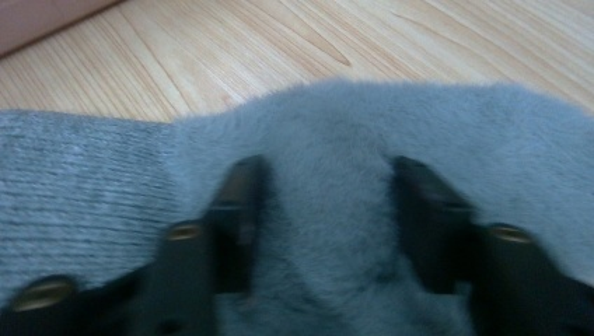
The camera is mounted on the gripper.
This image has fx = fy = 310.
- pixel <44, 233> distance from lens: 7.2 centimeters
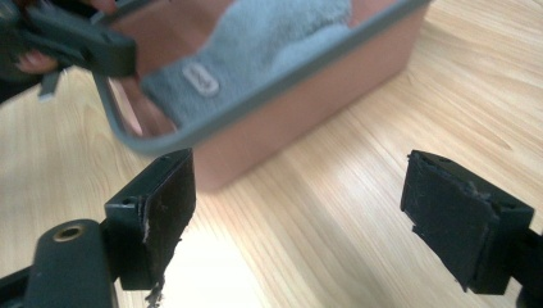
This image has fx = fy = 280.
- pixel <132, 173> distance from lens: 26.5 centimeters
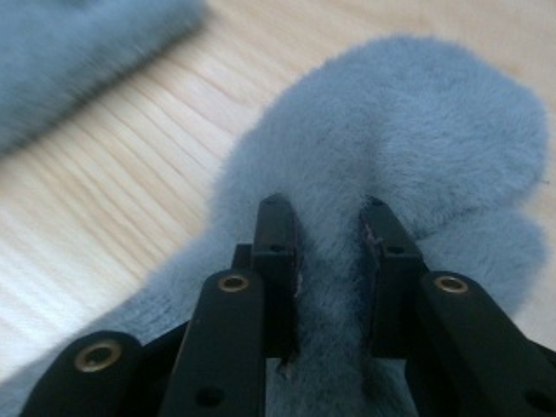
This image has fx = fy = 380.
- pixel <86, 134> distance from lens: 16.2 centimeters
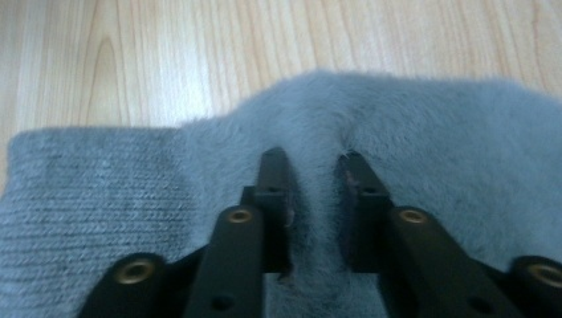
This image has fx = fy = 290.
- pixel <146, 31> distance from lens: 15.5 centimeters
